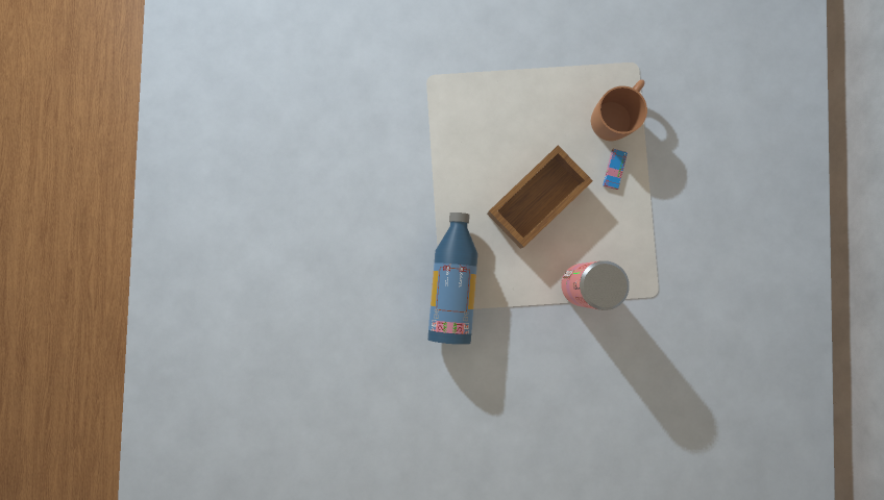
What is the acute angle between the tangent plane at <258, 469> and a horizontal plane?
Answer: 0°.
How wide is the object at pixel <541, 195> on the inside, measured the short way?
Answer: 6 cm.
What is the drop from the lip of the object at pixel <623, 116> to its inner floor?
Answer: 6 cm.
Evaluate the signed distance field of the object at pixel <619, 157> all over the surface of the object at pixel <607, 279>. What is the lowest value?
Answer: 12 cm.
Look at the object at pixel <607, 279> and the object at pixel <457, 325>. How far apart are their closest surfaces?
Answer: 13 cm.
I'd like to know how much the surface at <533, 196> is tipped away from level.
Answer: 0°.
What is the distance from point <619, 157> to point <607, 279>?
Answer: 23 cm.
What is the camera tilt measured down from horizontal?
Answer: 87°.
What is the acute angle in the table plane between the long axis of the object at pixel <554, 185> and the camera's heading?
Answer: 43°.
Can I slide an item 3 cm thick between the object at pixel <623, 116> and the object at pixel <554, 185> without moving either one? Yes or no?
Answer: Yes.
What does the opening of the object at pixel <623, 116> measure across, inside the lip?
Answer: 7 cm.
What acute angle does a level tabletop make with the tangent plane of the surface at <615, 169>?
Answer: 0°.
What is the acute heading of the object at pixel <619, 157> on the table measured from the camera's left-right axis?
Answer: 75°.
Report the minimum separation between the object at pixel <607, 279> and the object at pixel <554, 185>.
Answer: 7 cm.
